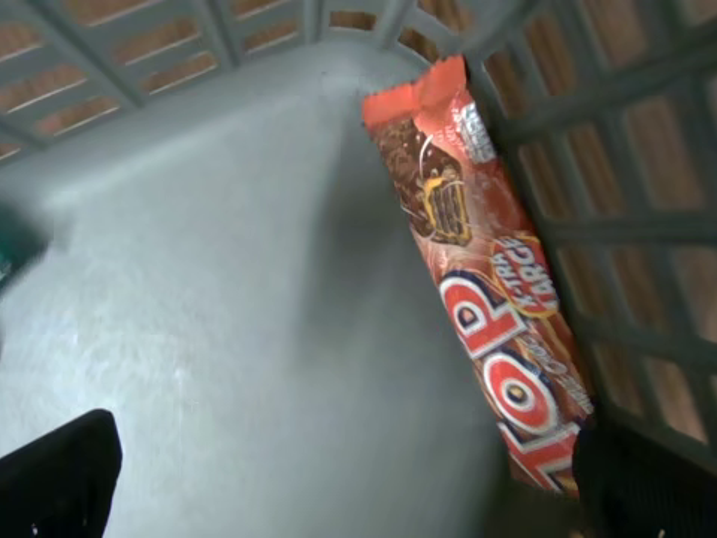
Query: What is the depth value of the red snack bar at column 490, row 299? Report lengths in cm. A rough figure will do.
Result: 17 cm
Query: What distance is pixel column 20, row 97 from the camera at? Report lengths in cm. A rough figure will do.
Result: 13 cm
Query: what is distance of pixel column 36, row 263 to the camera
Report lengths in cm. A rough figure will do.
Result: 18 cm
